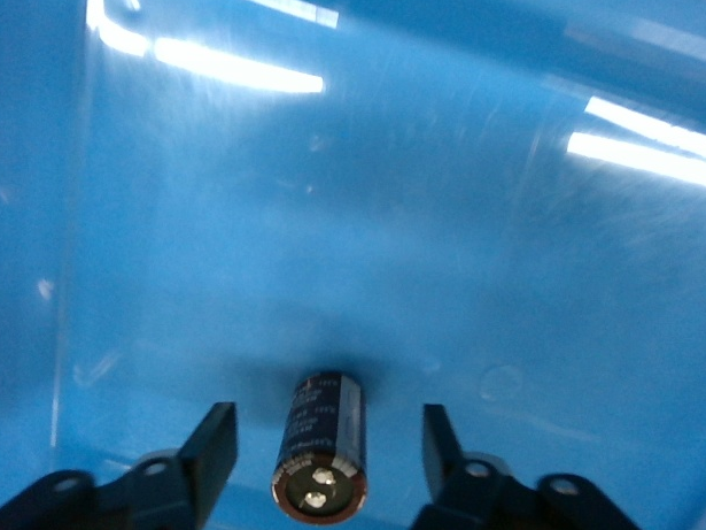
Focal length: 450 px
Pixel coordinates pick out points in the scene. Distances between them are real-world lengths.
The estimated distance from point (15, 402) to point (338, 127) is 6.1 inches.
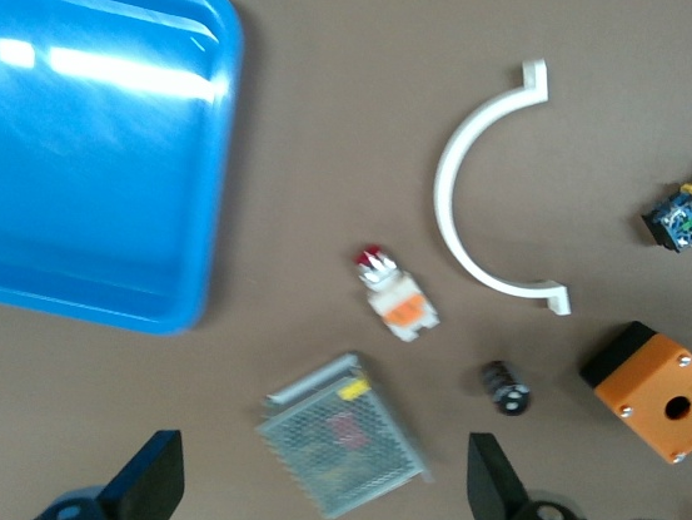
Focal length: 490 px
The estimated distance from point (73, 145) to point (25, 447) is 11.3 inches.
